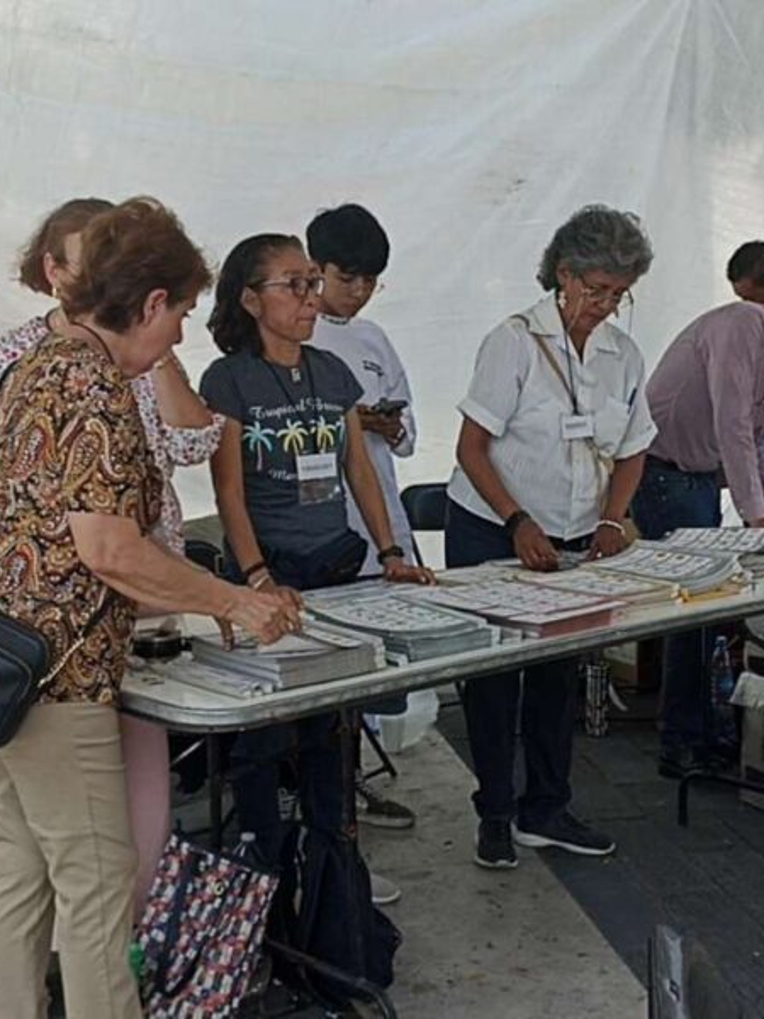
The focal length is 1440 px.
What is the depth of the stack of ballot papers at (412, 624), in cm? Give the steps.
Edges: (311, 603), (487, 647)
Real size: about 33.4 cm
Size in pixels = sqrt((487 - 311)^2 + (647 - 603)^2) = 181 px
Distance = focal length * real size / size in pixels = 1440 * 33.4 / 181 = 265.7 cm
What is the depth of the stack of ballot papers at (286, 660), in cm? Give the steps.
Edges: (199, 663), (378, 644)
Real size: about 30.2 cm
Size in pixels = sqrt((378 - 199)^2 + (663 - 644)^2) = 180 px
Distance = focal length * real size / size in pixels = 1440 * 30.2 / 180 = 241.6 cm
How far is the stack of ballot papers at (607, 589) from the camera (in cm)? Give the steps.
Edges: (521, 572), (666, 601)
Real size: about 31.4 cm
Size in pixels = sqrt((666 - 521)^2 + (601 - 572)^2) = 148 px
Distance = focal length * real size / size in pixels = 1440 * 31.4 / 148 = 305.5 cm
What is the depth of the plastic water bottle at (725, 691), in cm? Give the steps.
Edges: (725, 635), (723, 746)
Real size: about 32.9 cm
Size in pixels = sqrt((725 - 723)^2 + (746 - 635)^2) = 111 px
Distance = focal length * real size / size in pixels = 1440 * 32.9 / 111 = 426.8 cm
